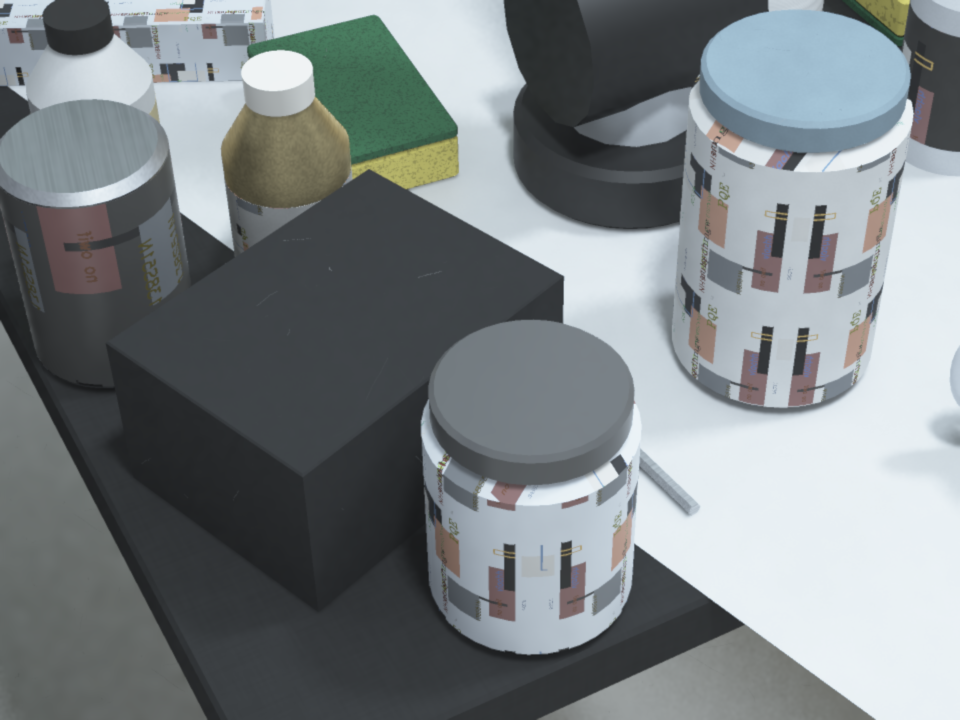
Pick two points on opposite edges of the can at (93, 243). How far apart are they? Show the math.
True span ≈ 7.2 cm
Endpoints: (13, 256), (182, 229)
Apparent span = √((182 - 13)² + (256 - 229)²) = 171 px
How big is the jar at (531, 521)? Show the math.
True span ≈ 12.7 cm
Endpoints: (531, 320), (531, 653)
Apparent span = 653 - 320 = 333 px
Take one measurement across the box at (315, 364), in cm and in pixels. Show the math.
True span ≈ 16.7 cm
Endpoints: (199, 524), (432, 204)
Apparent span = √((432 - 199)² + (524 - 204)²) = 396 px
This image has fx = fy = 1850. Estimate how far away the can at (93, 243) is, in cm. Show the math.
Distance = focal length · true span / apparent span = 1850 · 7.2 / 171 = 77.9 cm
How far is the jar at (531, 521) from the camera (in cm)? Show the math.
Distance = focal length · true span / apparent span = 1850 · 12.7 / 333 = 70.6 cm
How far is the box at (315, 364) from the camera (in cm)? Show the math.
Distance = focal length · true span / apparent span = 1850 · 16.7 / 396 = 78.0 cm
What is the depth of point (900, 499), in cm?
77.0
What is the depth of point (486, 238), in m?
0.775
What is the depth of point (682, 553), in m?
0.750
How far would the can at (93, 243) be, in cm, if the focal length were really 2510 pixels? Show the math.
Distance = focal length · true span / apparent span = 2510 · 7.2 / 171 = 105.7 cm
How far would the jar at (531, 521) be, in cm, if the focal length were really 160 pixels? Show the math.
Distance = focal length · true span / apparent span = 160 · 12.7 / 333 = 6.1 cm
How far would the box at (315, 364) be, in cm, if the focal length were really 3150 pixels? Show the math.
Distance = focal length · true span / apparent span = 3150 · 16.7 / 396 = 132.8 cm
